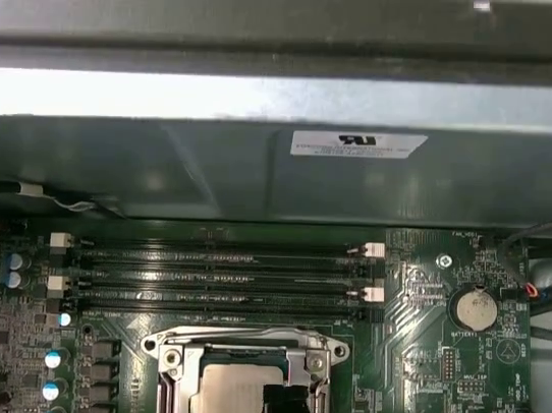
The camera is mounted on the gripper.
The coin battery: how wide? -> approx. 23 millimeters
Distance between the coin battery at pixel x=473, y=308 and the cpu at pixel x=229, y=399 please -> approx. 126 millimeters
